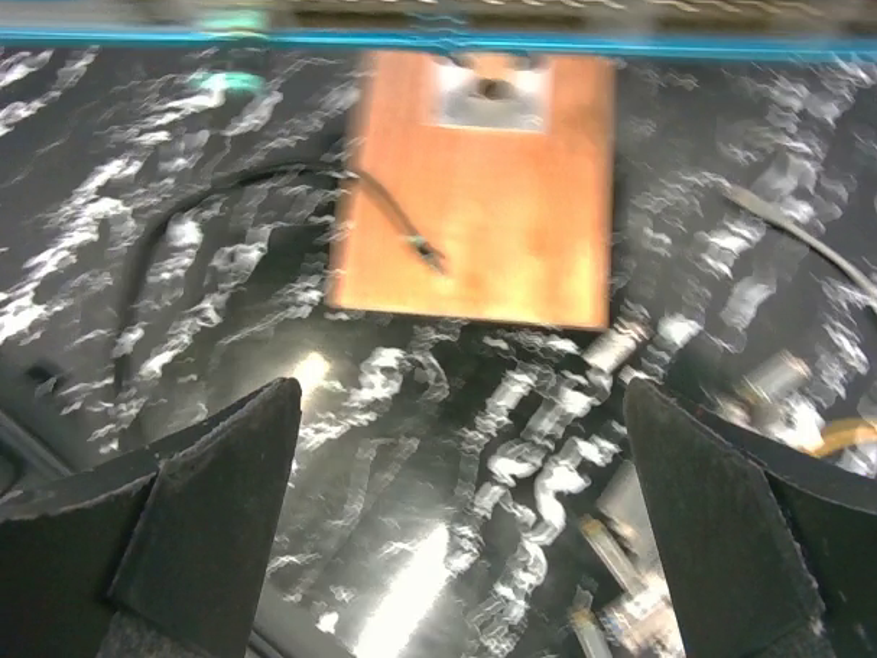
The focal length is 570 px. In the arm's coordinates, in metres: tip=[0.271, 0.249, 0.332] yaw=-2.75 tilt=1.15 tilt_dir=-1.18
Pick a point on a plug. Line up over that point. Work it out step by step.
Plug: pixel (431, 258)
Where the gripper would land: (467, 450)
Error right in the picture ~ -0.030 m
Error up in the picture ~ 0.158 m
Picture right, in the arm's axes = (cos(yaw), sin(yaw)) = (cos(-2.75), sin(-2.75)) = (-0.924, -0.382)
Picture up, in the arm's axes = (-sin(yaw), cos(yaw)) = (0.382, -0.924)
Move = error right * picture right + error up * picture up = -0.030 * (-0.924, -0.382) + 0.158 * (0.382, -0.924) = (0.088, -0.135) m
Target = tip + move = (0.271, 0.249) + (0.088, -0.135) = (0.359, 0.114) m
Distance to move = sqrt(0.088**2 + (-0.135)**2) = 0.161 m
Lined up already (within 0.02 m)? 0.161 >= 0.02, so no
